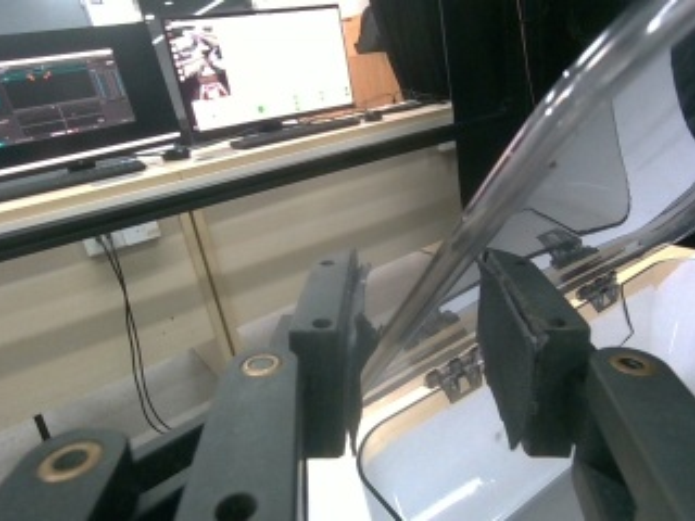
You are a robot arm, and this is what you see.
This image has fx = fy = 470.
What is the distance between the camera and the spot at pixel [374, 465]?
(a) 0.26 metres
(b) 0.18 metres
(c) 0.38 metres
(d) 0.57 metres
(b) 0.18 metres
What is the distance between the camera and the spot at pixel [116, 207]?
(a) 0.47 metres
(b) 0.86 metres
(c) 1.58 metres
(b) 0.86 metres
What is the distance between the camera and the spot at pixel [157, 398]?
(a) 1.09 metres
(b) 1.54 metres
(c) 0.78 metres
(b) 1.54 metres
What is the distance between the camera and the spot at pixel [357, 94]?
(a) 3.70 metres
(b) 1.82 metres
(b) 1.82 metres
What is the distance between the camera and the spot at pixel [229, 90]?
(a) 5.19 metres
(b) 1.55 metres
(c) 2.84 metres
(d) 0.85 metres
(b) 1.55 metres
